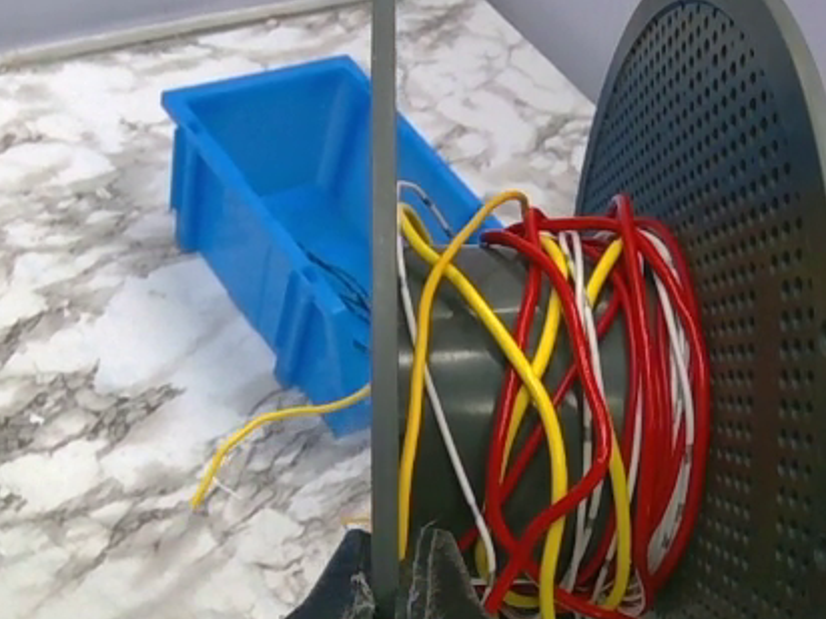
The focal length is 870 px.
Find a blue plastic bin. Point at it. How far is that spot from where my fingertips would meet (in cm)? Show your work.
Where the fingertips would meet: pixel (402, 549), depth ≈ 14.9 cm
Blue plastic bin: pixel (269, 149), depth ≈ 64.6 cm
Ahead = object depth - fingertip depth = 64.6 - 14.9 = 49.7 cm
Right of the fingertips ≈ -12.4 cm
Down from the fingertips ≈ -23.5 cm
Distance = √(ahead² + right² + down²) = √(49.7² + (-12.4)² + (-23.5)²) = 56.4 cm
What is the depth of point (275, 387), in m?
0.599
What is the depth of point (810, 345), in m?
0.125
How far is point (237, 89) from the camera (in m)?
0.582
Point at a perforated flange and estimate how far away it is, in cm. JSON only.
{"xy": [710, 137], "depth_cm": 15.4}
